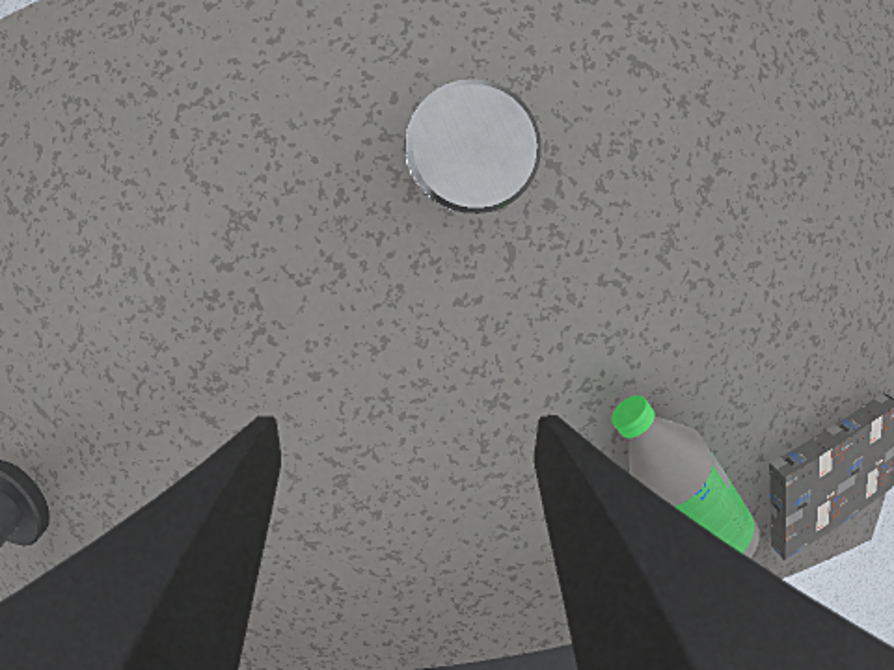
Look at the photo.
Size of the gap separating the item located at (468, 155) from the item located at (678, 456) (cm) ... 17.1 cm
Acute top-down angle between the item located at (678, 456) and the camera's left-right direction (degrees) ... 48 deg
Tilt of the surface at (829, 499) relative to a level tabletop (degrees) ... 0 deg
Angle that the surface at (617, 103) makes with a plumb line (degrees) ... 90 deg
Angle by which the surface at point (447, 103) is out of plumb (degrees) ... 89 deg
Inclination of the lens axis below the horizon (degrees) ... 72 deg
